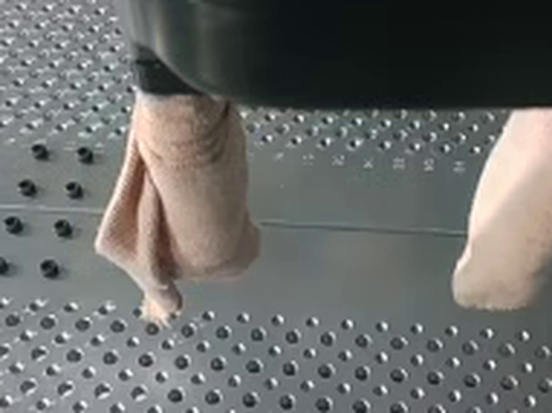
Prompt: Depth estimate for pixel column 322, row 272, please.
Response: 0.523m

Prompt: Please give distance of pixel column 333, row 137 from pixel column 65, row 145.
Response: 0.179m

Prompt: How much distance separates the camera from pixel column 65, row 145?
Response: 0.591m

